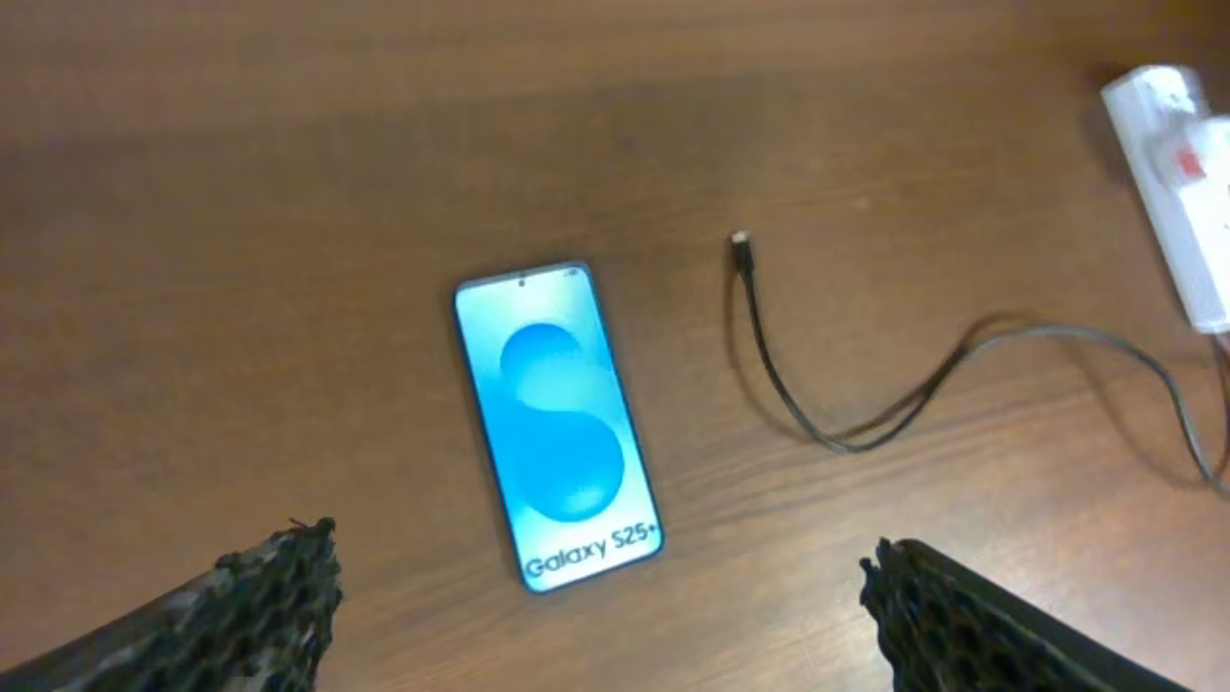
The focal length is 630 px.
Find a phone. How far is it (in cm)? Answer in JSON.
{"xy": [548, 391], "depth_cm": 32.4}
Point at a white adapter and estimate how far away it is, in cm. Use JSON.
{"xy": [1173, 137], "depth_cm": 45.6}
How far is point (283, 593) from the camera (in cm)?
9.1
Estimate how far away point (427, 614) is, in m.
0.294
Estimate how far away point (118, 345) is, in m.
0.282
